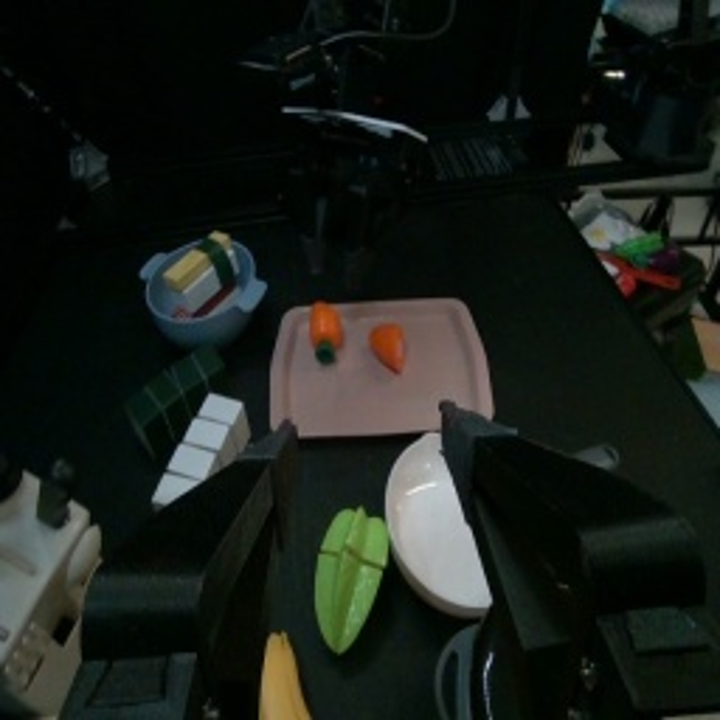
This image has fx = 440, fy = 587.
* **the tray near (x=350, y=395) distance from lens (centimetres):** 44.1
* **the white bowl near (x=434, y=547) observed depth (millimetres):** 340
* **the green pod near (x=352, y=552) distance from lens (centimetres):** 30.7
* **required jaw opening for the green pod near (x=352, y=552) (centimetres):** 4.3
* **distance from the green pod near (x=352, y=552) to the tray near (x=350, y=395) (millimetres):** 154
